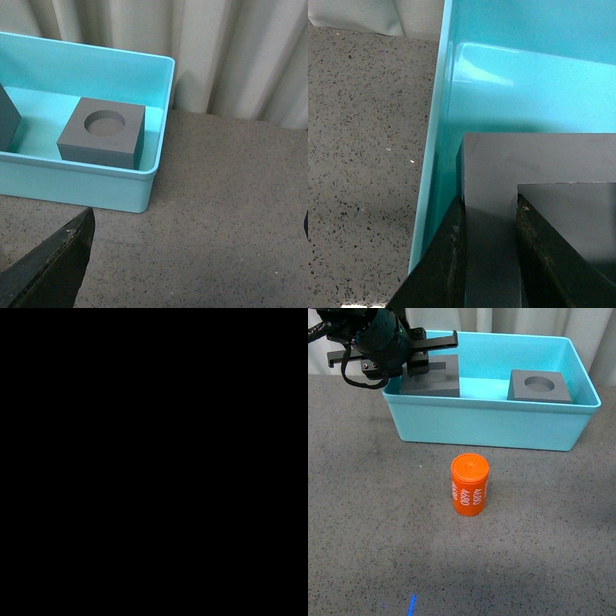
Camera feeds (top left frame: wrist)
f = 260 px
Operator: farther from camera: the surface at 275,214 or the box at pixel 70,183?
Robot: The surface at 275,214.
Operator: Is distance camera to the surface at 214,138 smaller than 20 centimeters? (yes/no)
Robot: No
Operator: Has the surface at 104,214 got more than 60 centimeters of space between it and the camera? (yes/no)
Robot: No
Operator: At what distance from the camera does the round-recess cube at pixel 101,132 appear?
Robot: About 33.1 centimeters.
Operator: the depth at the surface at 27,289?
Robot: 6.3 centimeters from the camera.
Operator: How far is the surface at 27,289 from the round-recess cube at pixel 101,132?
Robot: Roughly 27.7 centimeters.
